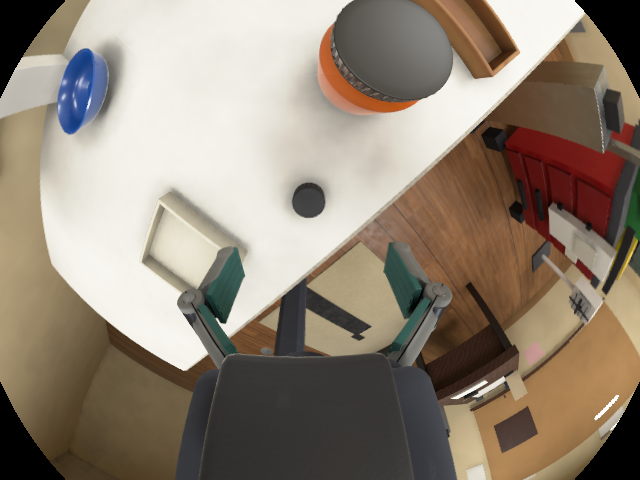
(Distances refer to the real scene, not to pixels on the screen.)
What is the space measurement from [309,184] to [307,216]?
0.031 metres

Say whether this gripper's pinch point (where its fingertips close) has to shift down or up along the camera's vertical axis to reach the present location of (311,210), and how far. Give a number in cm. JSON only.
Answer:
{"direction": "up", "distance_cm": 4.1}

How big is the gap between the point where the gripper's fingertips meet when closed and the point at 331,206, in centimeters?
9.6

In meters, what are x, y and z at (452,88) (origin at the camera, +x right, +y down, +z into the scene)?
(0.137, -0.156, 0.147)

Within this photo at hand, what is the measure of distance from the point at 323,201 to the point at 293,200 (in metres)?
0.028

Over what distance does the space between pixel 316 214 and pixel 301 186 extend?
0.101 feet

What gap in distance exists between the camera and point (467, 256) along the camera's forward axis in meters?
1.360

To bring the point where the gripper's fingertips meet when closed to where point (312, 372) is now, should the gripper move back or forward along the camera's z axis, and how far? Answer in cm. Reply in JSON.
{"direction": "back", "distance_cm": 10.5}

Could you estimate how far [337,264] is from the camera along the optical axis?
1323 millimetres

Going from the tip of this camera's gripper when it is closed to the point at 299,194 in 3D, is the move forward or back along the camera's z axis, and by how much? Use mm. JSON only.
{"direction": "forward", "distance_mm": 56}

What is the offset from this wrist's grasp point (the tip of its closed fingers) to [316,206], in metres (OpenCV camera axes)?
(0.001, -0.044, 0.062)

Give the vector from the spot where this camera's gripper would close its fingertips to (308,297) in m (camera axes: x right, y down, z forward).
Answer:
(-0.078, 0.398, 1.329)

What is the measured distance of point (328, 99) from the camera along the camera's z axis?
0.154 m

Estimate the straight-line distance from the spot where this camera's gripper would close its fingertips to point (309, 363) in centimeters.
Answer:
10.4

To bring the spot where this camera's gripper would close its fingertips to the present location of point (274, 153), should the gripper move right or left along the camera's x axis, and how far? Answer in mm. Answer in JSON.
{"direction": "left", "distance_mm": 39}

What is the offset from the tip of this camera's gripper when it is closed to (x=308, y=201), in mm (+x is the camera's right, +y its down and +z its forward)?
(-6, -49, 60)

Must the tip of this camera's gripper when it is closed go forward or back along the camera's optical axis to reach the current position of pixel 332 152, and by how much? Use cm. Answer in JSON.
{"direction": "forward", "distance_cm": 5.3}

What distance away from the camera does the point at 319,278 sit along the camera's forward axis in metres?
1.382

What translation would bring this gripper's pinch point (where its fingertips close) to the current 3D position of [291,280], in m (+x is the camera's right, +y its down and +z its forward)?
(-0.033, 0.040, 0.135)

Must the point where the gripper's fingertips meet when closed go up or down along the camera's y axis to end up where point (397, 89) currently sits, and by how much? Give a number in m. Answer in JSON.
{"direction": "up", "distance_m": 0.085}
